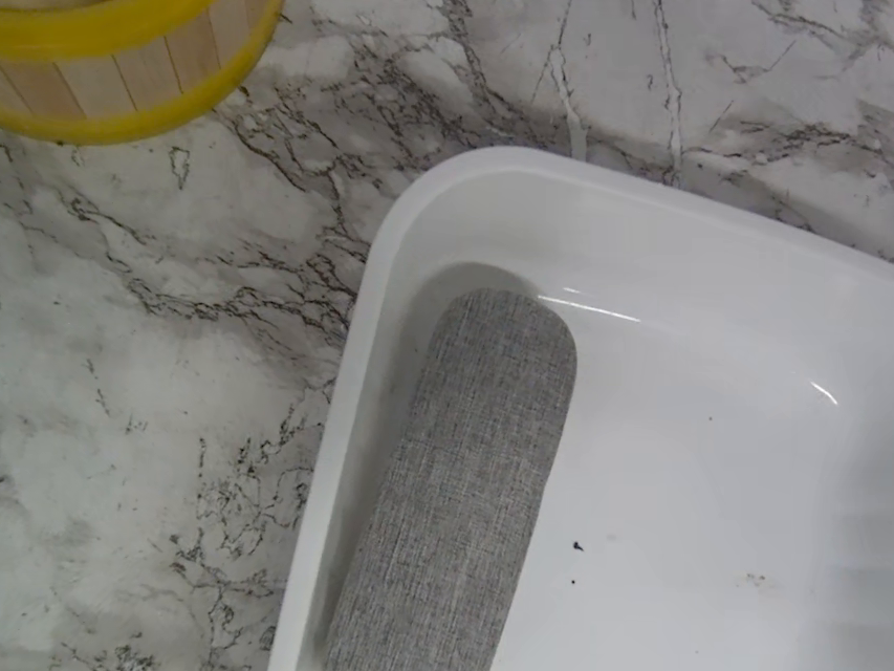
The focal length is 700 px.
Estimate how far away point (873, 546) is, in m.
0.30
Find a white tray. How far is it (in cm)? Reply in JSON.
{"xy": [723, 599], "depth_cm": 29.9}
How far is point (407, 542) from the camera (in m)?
0.24
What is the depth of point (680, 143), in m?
0.32
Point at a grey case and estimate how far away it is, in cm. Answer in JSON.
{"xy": [449, 512], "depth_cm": 24.6}
